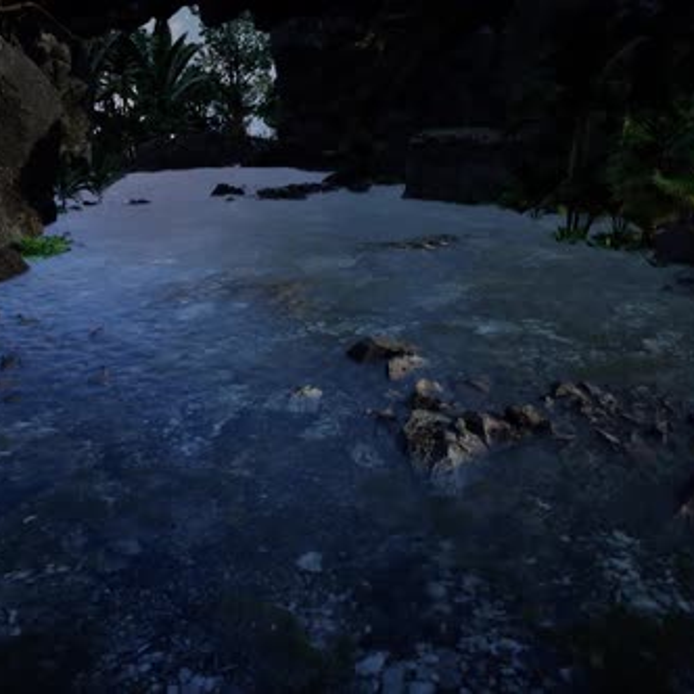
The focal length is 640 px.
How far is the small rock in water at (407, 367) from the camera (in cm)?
471.1
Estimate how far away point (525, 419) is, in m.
3.76
